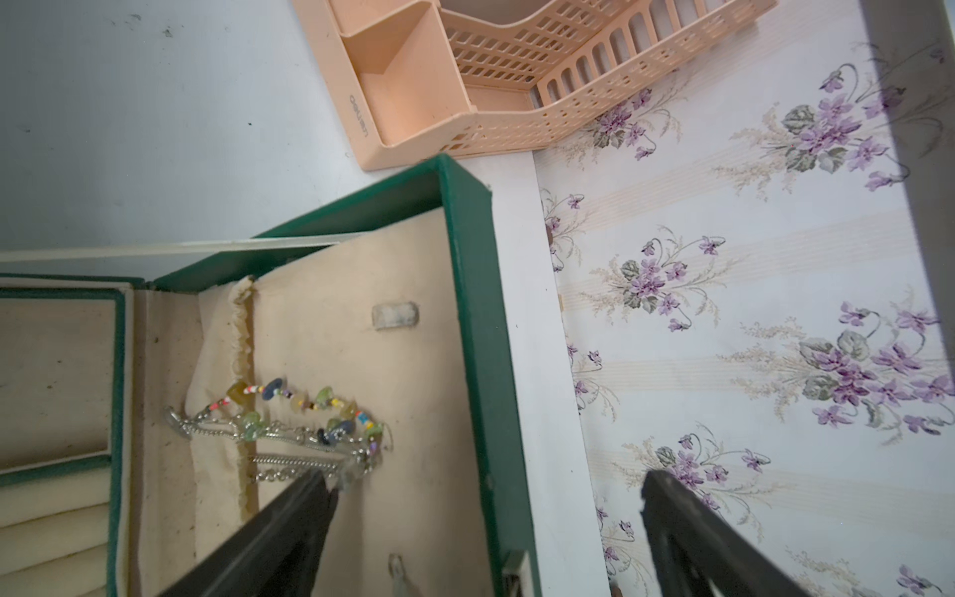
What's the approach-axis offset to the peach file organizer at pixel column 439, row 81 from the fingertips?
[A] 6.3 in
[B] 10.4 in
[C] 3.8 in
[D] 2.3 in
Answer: [B]
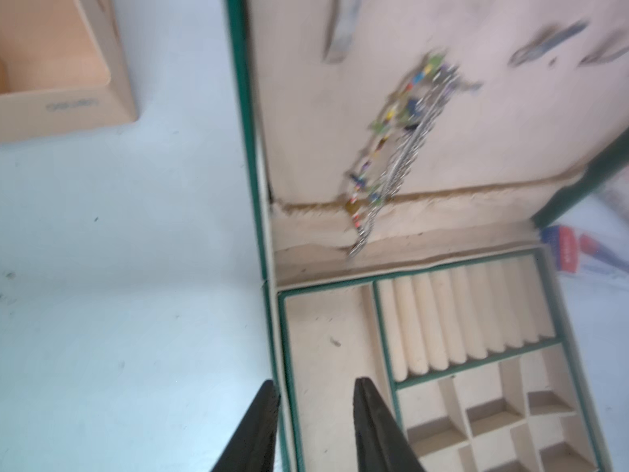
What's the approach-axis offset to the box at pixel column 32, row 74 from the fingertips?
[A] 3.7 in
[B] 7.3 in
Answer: [B]
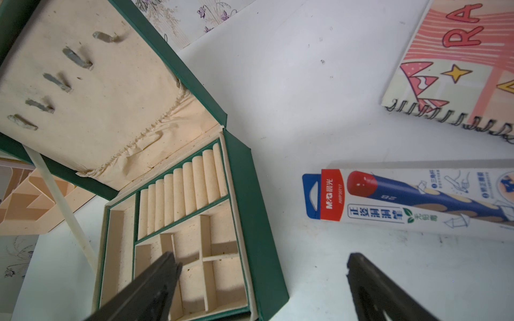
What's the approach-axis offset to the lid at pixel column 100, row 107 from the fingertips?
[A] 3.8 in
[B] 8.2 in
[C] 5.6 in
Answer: [C]
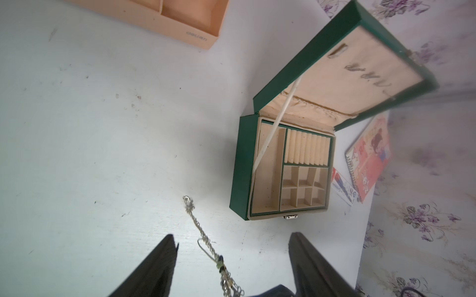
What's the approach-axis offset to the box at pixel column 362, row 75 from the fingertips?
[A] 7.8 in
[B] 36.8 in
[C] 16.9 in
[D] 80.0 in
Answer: [A]
